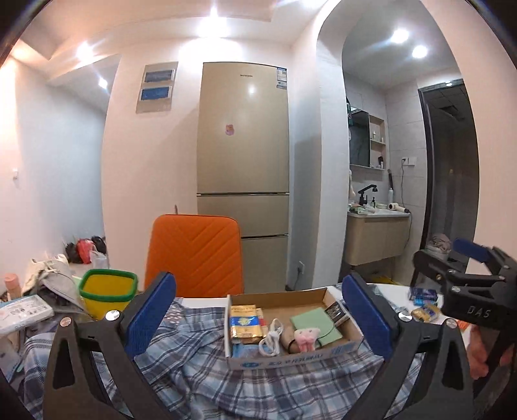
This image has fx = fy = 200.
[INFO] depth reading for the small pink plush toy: 277 millimetres.
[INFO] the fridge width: 509 millimetres.
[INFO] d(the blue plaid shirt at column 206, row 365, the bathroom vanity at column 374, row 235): 1543 millimetres.
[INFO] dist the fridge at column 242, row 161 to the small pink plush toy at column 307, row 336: 919 millimetres.
